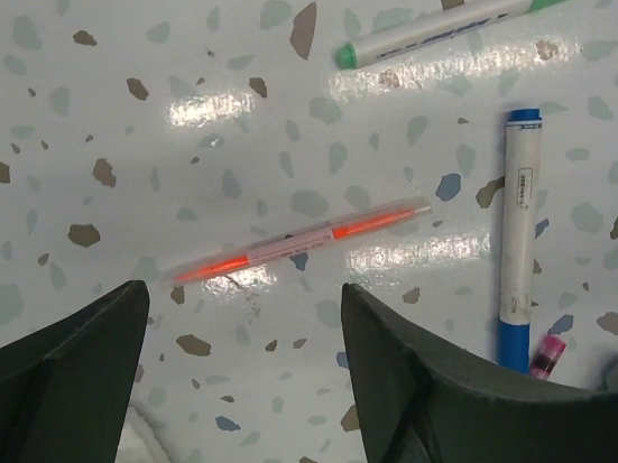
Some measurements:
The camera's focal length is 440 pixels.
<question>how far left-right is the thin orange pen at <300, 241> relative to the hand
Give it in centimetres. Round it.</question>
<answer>Right: 3 centimetres.</answer>
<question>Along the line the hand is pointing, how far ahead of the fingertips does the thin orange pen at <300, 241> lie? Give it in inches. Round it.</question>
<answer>3 inches.</answer>
